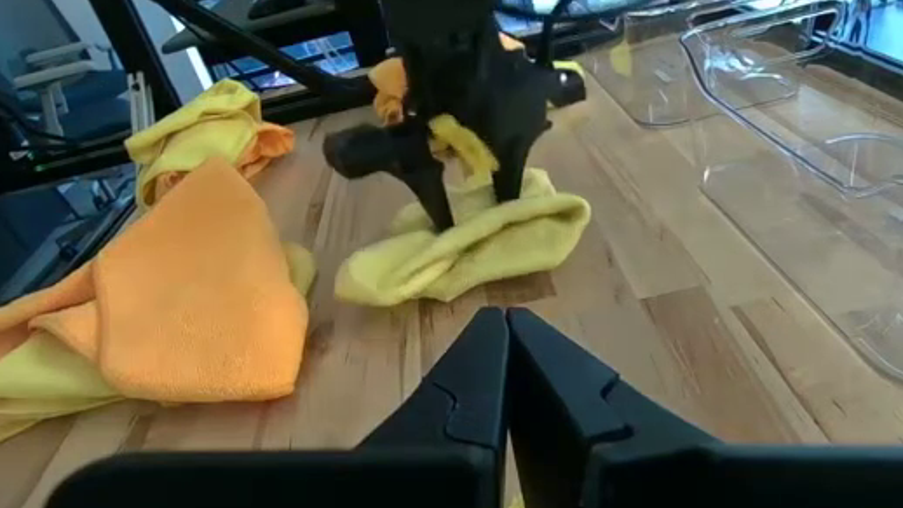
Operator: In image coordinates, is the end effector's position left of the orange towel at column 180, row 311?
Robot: no
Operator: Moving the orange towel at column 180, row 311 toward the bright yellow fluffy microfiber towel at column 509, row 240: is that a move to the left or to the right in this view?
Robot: right
